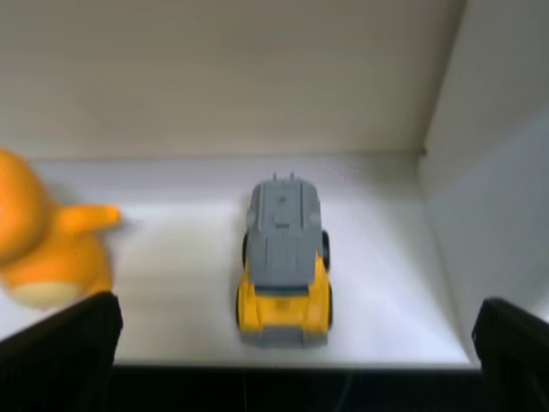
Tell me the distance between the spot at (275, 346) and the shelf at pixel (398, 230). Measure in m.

0.133

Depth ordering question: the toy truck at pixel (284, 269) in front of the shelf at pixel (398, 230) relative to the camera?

Yes

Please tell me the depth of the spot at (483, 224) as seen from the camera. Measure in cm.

21.1

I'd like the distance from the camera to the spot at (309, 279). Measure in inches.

8.2

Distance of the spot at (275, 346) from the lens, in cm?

24.5

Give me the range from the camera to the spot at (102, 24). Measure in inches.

10.2

